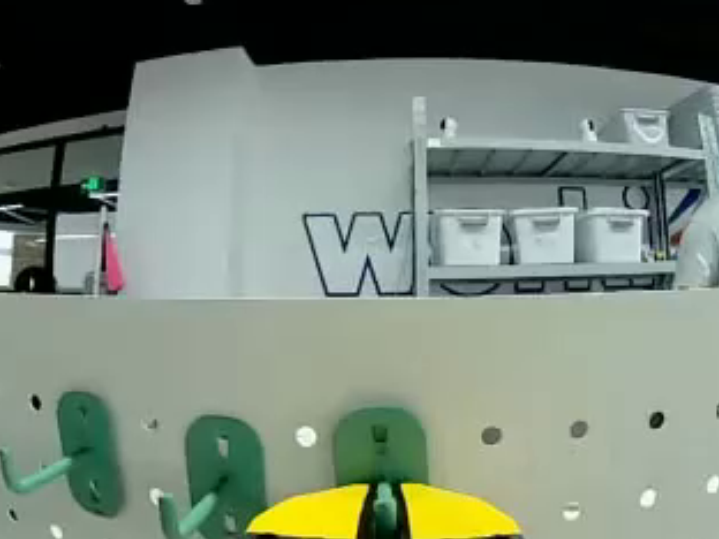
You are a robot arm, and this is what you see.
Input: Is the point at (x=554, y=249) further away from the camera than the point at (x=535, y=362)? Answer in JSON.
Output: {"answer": true}
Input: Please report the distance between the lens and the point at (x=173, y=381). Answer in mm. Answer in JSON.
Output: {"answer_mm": 136}
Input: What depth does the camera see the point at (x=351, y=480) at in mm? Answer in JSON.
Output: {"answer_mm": 123}
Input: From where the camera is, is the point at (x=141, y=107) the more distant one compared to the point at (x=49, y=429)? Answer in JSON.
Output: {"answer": true}
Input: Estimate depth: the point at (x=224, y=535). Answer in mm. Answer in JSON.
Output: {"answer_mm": 131}
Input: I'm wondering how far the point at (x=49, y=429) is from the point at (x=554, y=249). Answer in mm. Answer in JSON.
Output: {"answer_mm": 2143}
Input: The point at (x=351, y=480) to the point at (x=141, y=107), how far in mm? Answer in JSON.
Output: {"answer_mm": 3131}
